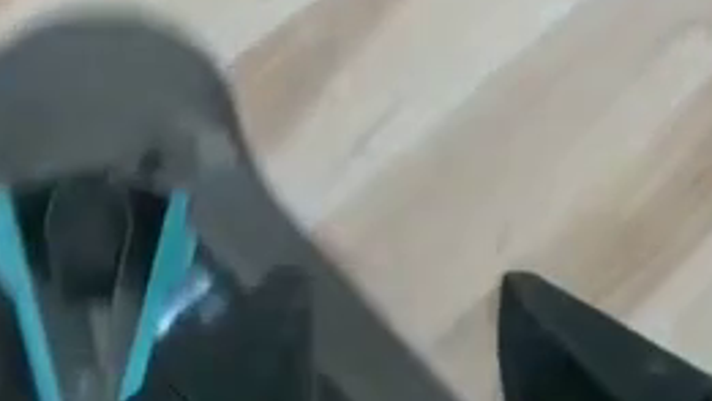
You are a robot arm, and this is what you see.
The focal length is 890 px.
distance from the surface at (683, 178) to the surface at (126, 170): 0.187 meters
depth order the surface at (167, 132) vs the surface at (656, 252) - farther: the surface at (656, 252)
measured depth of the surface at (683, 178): 0.305 meters
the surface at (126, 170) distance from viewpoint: 0.230 meters
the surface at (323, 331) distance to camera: 0.252 meters
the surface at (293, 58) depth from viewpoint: 0.256 meters
